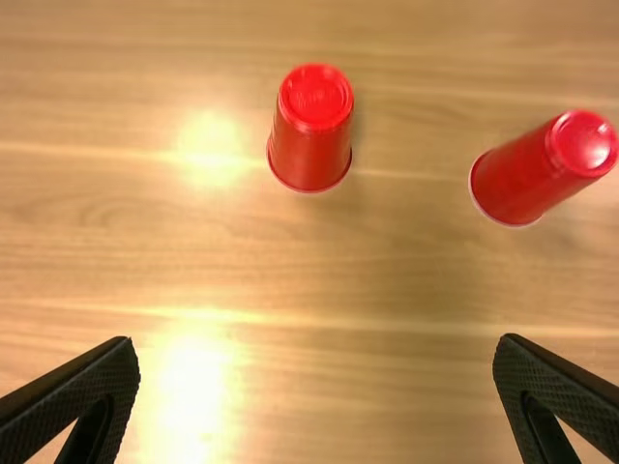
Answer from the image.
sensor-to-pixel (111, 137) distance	403 millimetres.
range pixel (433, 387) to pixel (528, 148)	246 millimetres.
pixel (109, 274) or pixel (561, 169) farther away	Pixel (109, 274).
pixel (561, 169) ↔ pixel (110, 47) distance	479 millimetres.
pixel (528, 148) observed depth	343 millimetres.
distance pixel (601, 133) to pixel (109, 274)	469 millimetres.
